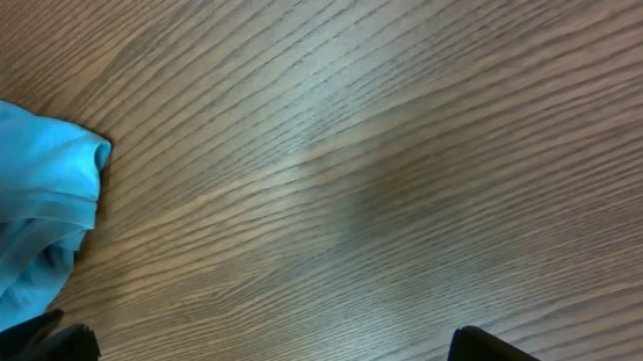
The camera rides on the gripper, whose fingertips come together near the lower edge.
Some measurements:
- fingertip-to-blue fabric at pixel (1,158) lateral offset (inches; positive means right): -8.1
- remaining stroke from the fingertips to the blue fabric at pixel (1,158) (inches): 7.7
